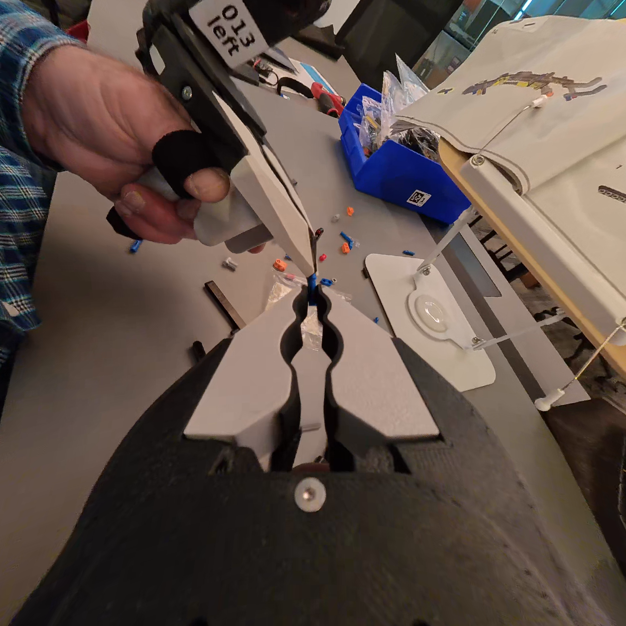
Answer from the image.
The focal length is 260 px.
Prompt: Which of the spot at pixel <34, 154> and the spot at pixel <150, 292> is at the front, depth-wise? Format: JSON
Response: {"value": "spot at pixel <34, 154>"}

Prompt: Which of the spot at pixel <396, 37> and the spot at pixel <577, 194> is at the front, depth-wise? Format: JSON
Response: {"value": "spot at pixel <577, 194>"}

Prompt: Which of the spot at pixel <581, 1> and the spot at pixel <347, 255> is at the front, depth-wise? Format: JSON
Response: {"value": "spot at pixel <347, 255>"}

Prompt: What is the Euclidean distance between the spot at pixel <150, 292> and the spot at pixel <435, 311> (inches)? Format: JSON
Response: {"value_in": 14.5}

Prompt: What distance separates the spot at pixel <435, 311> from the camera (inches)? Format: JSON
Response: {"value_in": 15.6}

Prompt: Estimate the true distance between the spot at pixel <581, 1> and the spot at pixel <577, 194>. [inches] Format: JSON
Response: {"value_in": 265.2}

